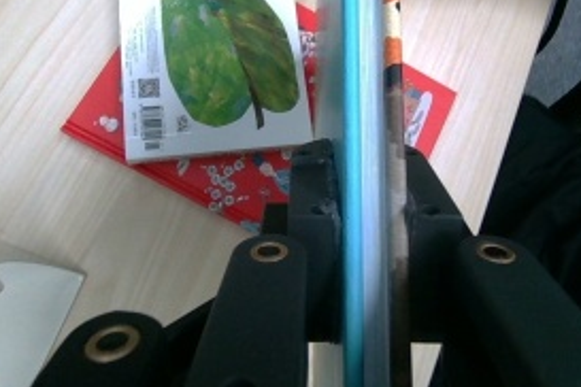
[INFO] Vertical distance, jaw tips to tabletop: 23.6 cm
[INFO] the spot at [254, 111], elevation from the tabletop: 2.6 cm
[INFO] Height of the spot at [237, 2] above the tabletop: 2.4 cm
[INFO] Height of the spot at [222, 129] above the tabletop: 2.6 cm
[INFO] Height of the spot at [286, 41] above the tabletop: 2.4 cm
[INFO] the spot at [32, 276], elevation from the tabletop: 0.0 cm
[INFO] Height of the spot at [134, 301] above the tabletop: 0.0 cm
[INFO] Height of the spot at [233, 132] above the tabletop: 2.6 cm
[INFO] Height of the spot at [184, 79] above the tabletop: 2.6 cm
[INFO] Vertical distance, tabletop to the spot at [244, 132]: 2.6 cm
